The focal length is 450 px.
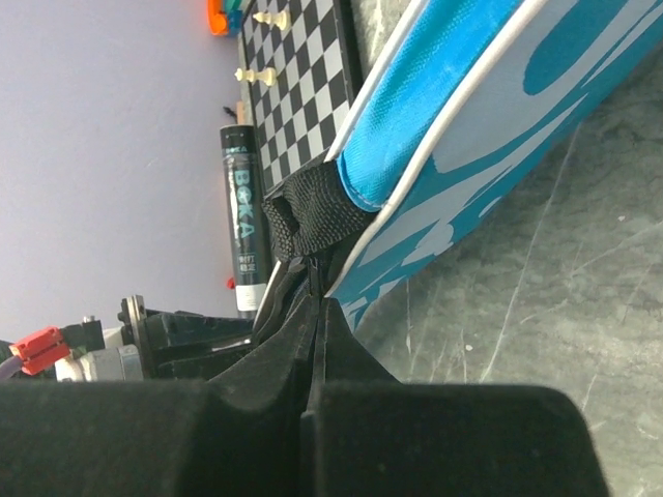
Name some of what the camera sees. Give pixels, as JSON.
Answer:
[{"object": "bag", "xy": [430, 113]}]

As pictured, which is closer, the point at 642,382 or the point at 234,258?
the point at 642,382

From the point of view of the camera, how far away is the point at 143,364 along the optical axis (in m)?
0.270

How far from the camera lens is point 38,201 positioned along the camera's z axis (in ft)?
2.514

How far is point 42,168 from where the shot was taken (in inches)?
30.11

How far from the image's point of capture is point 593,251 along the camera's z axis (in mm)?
283

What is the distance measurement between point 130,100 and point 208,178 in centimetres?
19.5

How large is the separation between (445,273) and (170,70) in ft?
2.300

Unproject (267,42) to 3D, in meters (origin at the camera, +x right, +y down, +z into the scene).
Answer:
(-0.095, -0.307, 0.669)

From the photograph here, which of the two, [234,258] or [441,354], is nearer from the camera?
[441,354]

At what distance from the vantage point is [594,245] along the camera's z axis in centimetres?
28.2

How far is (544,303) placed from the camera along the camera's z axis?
318mm

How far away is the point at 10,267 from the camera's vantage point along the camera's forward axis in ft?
2.477

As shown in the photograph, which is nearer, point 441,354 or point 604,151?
point 604,151

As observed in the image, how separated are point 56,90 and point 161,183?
0.740 feet

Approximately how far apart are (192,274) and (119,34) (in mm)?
458

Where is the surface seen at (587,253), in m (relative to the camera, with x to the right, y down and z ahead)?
(0.165, 0.003, 0.286)

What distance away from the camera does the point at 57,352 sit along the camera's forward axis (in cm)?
21.7
